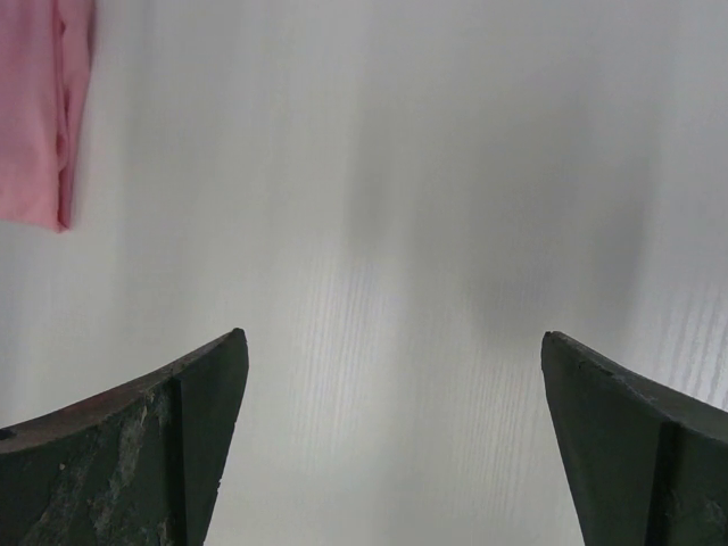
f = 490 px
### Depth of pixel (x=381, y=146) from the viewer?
28cm

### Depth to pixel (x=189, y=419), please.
11cm

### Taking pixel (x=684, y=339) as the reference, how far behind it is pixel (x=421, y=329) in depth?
6cm

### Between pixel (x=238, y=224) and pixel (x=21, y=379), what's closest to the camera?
pixel (x=238, y=224)

